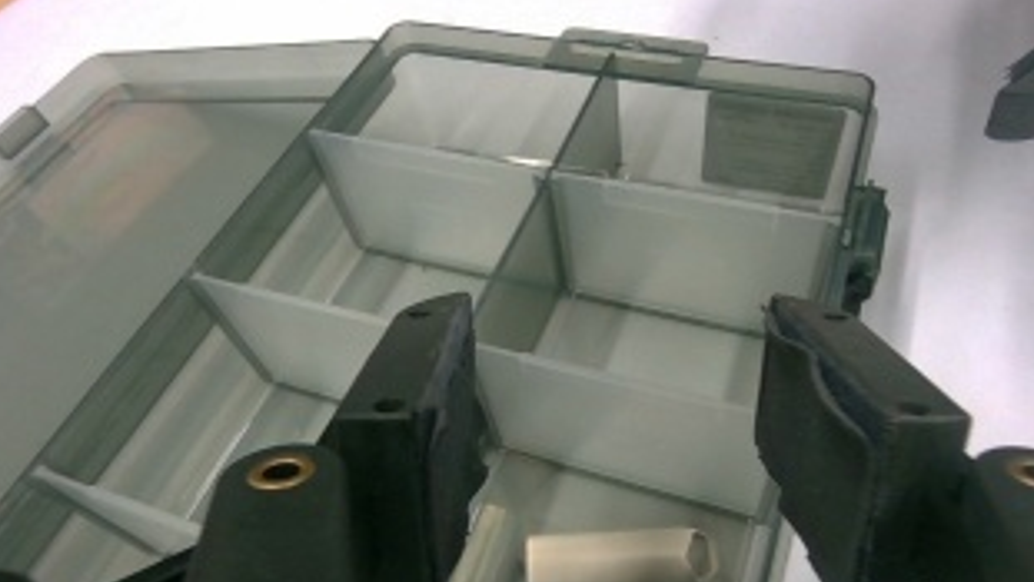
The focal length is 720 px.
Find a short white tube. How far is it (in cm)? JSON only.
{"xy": [623, 567], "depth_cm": 14.6}
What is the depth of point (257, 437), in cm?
17.9
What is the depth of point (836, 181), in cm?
18.5
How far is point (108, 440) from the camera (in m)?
0.143
